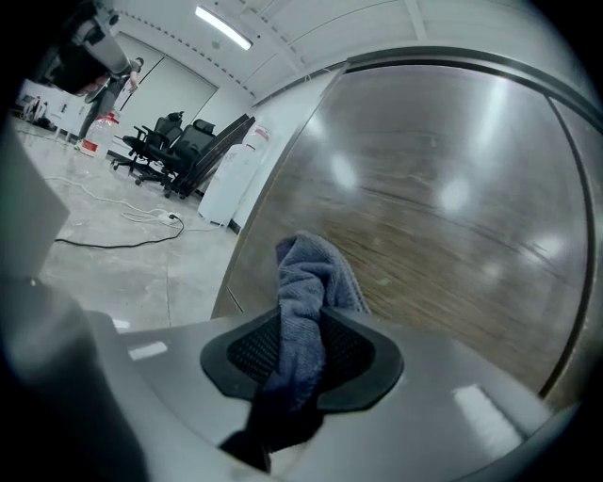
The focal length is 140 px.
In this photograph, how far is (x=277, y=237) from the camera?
6.17 inches

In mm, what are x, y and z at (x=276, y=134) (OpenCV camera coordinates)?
(-322, -1143, 1318)

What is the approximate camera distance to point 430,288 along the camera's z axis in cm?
7.1

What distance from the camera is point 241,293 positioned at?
0.170 m

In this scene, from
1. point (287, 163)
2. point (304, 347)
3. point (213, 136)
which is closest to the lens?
point (304, 347)

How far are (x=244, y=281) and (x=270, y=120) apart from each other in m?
1.682

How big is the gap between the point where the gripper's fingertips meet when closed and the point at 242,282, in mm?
102

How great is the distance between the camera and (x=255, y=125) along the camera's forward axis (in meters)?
1.171

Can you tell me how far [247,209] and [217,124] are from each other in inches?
108.46

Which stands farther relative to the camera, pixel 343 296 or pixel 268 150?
pixel 268 150

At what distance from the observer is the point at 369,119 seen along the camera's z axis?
0.126 metres

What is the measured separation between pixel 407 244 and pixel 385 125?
0.127 m

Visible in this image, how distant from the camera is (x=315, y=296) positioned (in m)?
0.095

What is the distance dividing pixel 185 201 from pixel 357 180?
1976 mm

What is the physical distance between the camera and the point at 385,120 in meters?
0.114

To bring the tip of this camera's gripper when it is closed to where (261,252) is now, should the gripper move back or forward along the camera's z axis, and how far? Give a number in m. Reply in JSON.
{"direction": "forward", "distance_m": 0.059}

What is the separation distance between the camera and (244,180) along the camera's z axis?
4.153ft

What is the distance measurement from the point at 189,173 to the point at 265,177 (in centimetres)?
129.5

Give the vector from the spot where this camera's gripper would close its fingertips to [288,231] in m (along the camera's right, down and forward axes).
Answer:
(-0.011, -0.061, 0.043)

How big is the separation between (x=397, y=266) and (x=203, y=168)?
2.467 metres

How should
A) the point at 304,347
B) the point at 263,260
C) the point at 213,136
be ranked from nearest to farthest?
the point at 304,347, the point at 263,260, the point at 213,136

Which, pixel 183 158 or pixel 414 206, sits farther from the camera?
pixel 183 158

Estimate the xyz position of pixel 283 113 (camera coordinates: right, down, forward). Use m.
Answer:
(-0.307, -1.676, 1.507)

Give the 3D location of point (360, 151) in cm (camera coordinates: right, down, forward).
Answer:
(5.5, -8.9, 12.4)

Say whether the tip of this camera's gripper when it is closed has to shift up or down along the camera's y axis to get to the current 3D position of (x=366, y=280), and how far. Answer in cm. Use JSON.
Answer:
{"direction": "up", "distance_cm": 2.3}

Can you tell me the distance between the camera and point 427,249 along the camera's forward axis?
0.255ft
